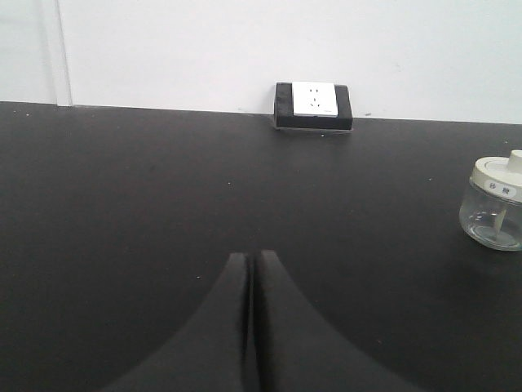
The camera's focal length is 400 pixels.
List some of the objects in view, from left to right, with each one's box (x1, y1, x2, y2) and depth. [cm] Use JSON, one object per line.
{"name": "black white power socket", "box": [274, 82, 352, 131], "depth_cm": 77.9}
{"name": "clear glass jar", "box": [459, 179, 522, 251], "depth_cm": 41.4}

